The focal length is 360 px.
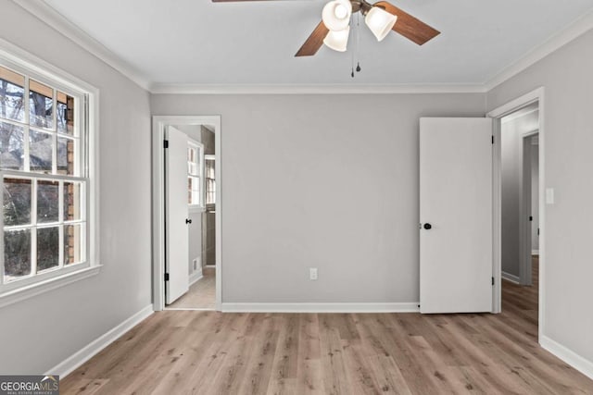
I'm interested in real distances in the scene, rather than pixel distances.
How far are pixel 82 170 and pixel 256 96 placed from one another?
1.87 m

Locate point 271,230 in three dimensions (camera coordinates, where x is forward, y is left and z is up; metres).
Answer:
(3.86, 0.28, -0.36)

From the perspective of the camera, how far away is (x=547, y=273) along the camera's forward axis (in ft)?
9.41

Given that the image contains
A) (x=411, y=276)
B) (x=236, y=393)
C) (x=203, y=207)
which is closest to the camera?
(x=236, y=393)

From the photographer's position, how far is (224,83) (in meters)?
3.75

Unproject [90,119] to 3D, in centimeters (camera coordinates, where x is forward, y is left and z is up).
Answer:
(281, 163, 62)

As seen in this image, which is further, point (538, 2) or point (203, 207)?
point (203, 207)

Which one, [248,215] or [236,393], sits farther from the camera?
[248,215]

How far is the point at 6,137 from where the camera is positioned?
6.70 ft

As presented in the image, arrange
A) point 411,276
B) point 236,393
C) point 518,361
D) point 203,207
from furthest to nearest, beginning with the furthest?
point 203,207 > point 411,276 > point 518,361 > point 236,393

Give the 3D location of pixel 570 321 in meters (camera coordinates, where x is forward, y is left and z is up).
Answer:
(2.63, -2.03, -0.92)

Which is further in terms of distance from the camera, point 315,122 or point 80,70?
point 315,122

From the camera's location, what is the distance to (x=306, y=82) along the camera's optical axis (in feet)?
12.2

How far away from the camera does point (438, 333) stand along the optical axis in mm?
3203

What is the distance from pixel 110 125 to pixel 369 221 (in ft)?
8.78

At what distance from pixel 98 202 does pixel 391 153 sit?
112 inches

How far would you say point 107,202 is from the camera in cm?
300

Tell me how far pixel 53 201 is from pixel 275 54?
6.62 feet

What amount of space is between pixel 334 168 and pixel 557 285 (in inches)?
86.2

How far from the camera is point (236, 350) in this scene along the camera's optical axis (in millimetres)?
2865

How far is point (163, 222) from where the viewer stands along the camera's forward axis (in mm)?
3916

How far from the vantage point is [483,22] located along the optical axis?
2.47 meters

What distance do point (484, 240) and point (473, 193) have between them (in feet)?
1.63
